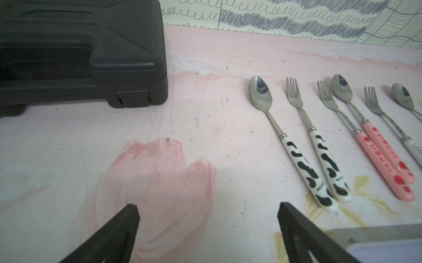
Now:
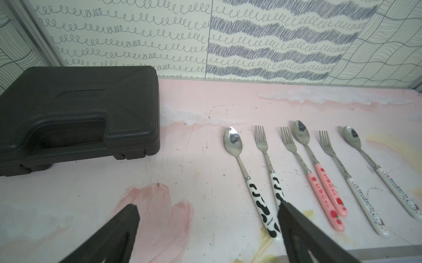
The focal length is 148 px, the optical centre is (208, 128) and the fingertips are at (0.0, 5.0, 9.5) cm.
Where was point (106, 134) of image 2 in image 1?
[93, 61]
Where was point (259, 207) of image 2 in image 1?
[303, 169]
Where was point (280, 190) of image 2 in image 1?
[327, 150]
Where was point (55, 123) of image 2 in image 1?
[20, 46]
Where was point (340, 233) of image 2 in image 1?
[406, 203]
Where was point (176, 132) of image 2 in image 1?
[187, 82]
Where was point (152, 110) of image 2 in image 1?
[157, 36]
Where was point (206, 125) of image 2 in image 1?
[225, 76]
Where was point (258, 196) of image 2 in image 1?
[300, 156]
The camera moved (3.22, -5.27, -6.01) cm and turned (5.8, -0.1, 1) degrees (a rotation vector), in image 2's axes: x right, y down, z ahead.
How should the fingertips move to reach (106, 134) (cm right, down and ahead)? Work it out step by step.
Same point in image 1: (93, 61)
Lens distortion: small
With the camera's turn undone = (93, 61) rotated by (-5.8, 0.1, -1) degrees = (97, 80)
Shift in y = 80 - 134 = -54 px
Pixels from centre = 80 - 128 = -48 px
Depth = (focal length · move down - pixels from centre · move ahead) / shift = (148 · (-5.27) - (-48) · (-6.01)) / (-54) = (-779.96 - 288.48) / (-54) = -1068.44 / (-54) = 19.8 cm
Right of the camera = (x - centre x) · depth / focal length = (106 - 208) · 19.8 / 148 = -13.6 cm
Down from the camera = (y - centre y) · depth / focal length = (134 - 128) · 19.8 / 148 = 0.8 cm
Offset = (right, down, depth) - fingertips = (-13.6, 0.8, 19.8) - (0.0, 5.0, 9.5) = (-13.6, -4.2, 10.3) cm
Is that point where the fingertips would close? no
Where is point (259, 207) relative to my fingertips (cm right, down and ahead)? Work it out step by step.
Same point in image 1: (303, 169)
Lens distortion: small
With the camera's turn undone = (303, 169) rotated by (-5.8, 0.1, -1) degrees = (307, 184)
Shift in x = 307 - 259 = 48 px
Pixels from centre = 307 - 208 = 99 px
Depth = (focal length · move right - pixels from centre · move ahead) / shift = (148 · 3.22 - 99 · (-6.01)) / 48 = (476.56 - (-594.99)) / 48 = 1071.55 / 48 = 22.3 cm
Right of the camera ≈ 7.6 cm
Down from the camera ≈ 11.1 cm
Offset = (right, down, depth) - fingertips = (7.6, 11.1, 22.3) - (0.0, 5.0, 9.5) = (7.6, 6.1, 12.8) cm
Is that point where the fingertips would close? no
